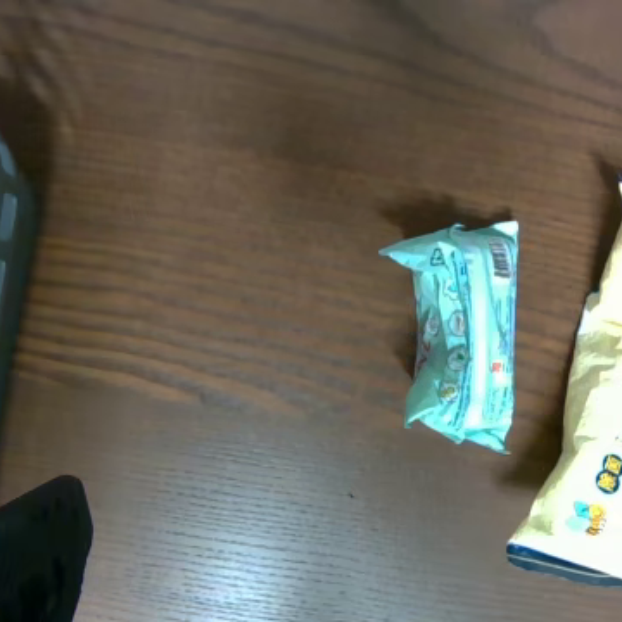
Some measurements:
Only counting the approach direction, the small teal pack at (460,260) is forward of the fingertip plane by 19.3 centimeters.
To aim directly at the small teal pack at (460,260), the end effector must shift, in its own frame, down.
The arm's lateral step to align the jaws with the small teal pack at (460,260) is 5.3 centimeters right.
